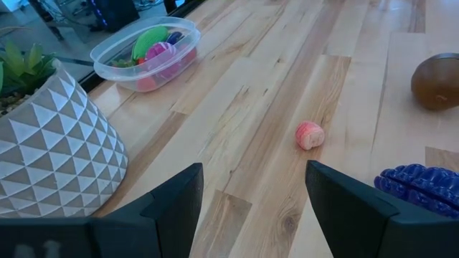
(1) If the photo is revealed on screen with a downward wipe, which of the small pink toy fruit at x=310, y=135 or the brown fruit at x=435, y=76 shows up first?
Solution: The brown fruit
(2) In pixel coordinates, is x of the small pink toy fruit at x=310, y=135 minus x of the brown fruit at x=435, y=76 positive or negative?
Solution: Negative
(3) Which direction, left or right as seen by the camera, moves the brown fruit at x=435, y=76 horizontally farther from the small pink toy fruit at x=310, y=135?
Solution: Right
